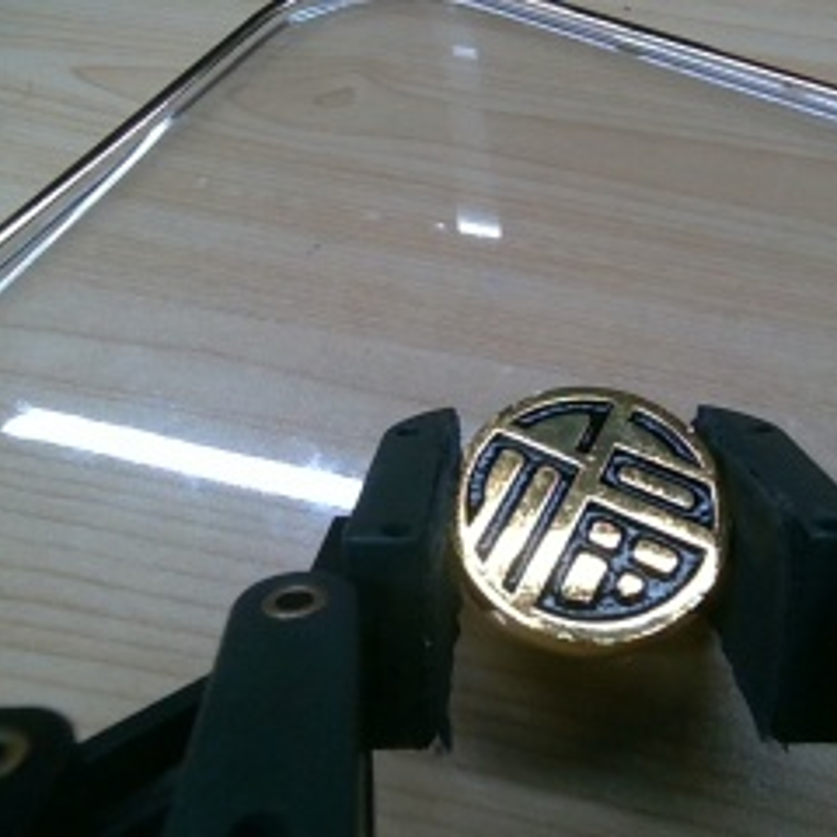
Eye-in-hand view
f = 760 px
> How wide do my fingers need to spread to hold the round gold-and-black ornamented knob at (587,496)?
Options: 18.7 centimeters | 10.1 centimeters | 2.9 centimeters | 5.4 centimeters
2.9 centimeters
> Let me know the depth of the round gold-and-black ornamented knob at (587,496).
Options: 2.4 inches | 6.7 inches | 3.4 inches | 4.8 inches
3.4 inches
